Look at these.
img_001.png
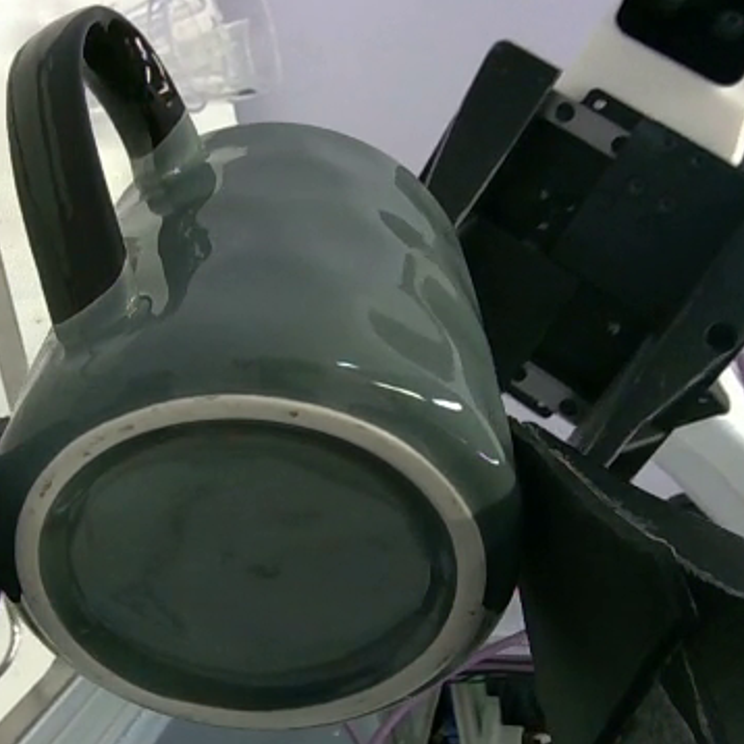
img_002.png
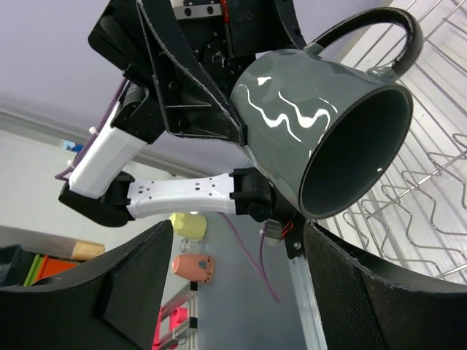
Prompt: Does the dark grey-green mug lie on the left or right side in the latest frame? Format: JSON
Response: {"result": "right"}

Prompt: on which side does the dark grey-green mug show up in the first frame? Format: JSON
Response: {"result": "left"}

